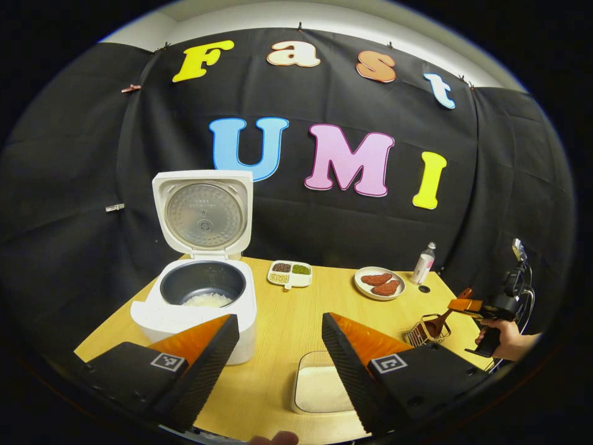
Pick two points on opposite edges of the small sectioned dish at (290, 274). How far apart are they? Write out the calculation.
True span ≈ 15.7 cm
Edges: (268, 272), (311, 277)
Apparent span = √((311 − 268)² + (277 − 272)²) = 43 px
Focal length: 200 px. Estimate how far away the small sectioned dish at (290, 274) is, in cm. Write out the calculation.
Distance = focal length × true span ÷ apparent span = 200 × 15.7 ÷ 43 = 73.0 cm
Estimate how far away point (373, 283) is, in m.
0.630
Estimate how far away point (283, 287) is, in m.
0.633
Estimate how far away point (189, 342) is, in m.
0.092
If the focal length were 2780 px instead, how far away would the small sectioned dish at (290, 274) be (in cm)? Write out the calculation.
Distance = focal length × true span ÷ apparent span = 2780 × 15.7 ÷ 43 = 1015.0 cm
